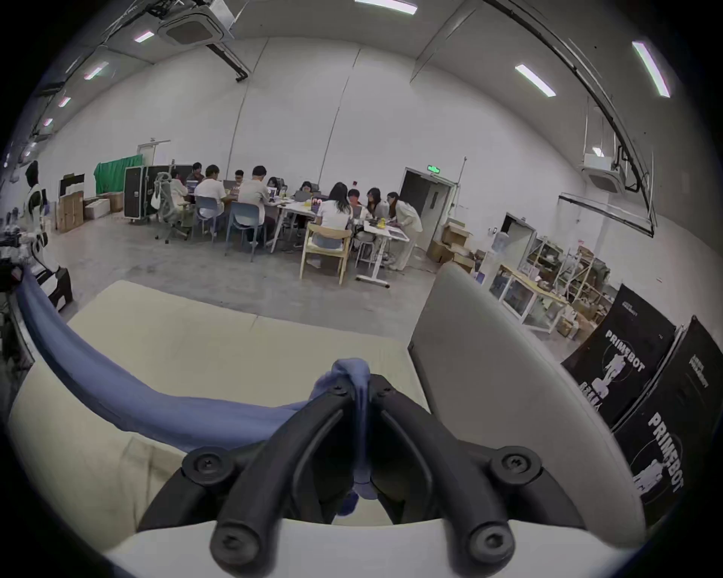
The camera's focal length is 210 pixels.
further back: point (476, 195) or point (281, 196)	Point (476, 195)
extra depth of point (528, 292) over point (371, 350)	8 feet
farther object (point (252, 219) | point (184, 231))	Point (184, 231)
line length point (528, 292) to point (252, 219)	16 feet
